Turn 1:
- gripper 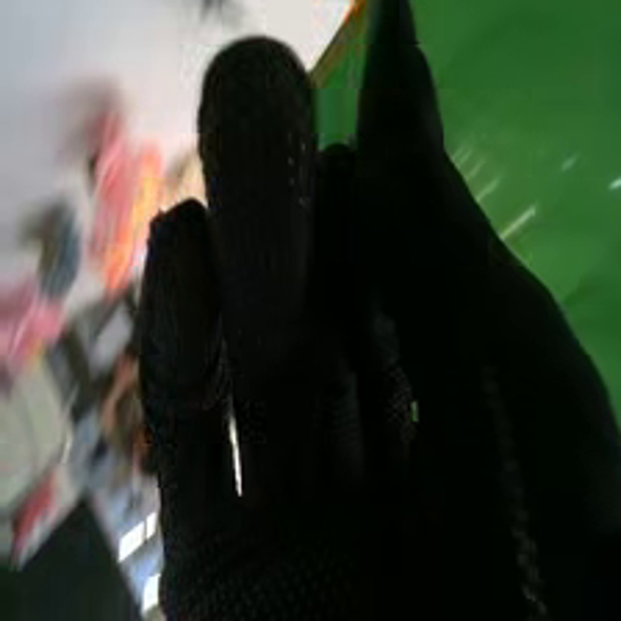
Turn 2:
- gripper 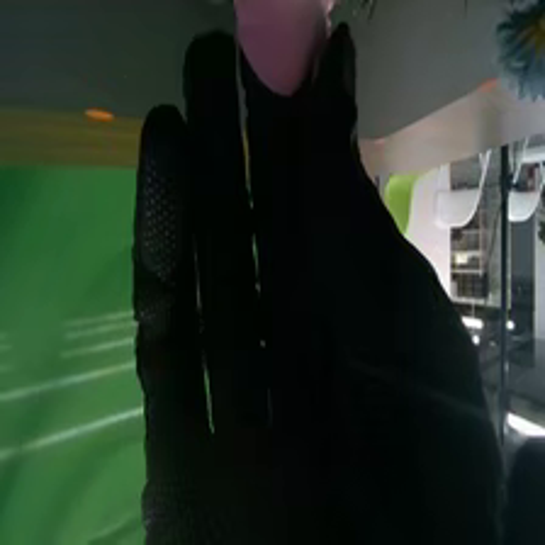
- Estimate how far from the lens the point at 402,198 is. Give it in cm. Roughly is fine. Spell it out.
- Two hundred ninety centimetres
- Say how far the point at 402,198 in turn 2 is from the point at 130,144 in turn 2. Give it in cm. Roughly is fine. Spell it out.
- Three hundred five centimetres
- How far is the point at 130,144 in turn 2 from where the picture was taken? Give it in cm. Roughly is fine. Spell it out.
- Twenty-seven centimetres
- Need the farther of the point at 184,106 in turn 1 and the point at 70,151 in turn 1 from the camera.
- The point at 184,106 in turn 1
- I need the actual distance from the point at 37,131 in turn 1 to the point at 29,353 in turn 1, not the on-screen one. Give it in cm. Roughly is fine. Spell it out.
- Fourteen centimetres
